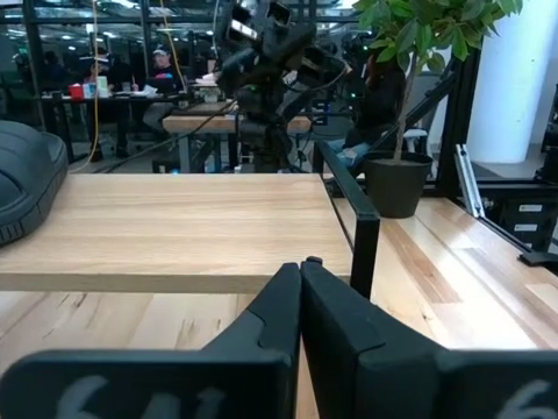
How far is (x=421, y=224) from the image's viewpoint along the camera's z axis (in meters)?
0.63

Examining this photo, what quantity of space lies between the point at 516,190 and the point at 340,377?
0.71 metres

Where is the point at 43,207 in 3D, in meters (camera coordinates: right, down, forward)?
(-0.159, -0.001, 0.247)

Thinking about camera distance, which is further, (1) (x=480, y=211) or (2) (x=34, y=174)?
(1) (x=480, y=211)

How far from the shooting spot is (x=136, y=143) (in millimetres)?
3130

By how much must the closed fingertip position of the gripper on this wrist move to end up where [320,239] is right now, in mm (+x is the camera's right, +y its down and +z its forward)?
(18, -2, 121)

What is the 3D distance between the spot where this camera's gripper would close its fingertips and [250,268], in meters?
0.10

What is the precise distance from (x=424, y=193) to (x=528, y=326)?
16.48 inches

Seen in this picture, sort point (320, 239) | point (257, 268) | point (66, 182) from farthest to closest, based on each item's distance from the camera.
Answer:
point (66, 182) → point (320, 239) → point (257, 268)

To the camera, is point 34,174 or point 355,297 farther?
point 34,174

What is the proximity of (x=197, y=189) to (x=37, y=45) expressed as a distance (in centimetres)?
370.9

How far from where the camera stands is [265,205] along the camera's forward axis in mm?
282

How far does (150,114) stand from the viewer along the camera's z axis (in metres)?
3.04

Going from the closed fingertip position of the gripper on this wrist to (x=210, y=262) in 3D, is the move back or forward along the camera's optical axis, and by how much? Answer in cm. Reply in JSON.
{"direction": "forward", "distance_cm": 9.7}

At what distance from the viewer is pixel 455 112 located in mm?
702

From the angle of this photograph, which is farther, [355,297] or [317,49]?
[317,49]

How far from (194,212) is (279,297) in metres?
0.20

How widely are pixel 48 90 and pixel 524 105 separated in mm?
4006

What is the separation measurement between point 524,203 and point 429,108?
23.3 cm

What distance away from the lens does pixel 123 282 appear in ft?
0.66

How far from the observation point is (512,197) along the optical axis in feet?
2.16

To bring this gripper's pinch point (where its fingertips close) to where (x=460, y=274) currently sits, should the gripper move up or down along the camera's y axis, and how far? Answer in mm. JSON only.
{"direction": "down", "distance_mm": 61}

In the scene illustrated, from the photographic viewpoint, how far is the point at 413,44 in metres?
0.53

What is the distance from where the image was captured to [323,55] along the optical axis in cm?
62.4

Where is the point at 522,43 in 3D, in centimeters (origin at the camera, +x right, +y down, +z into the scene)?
(186.9, -127.3, 293.2)

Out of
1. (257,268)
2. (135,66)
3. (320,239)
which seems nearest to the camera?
(257,268)

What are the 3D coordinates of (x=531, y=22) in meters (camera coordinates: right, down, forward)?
(1.903, -1.406, 2.879)
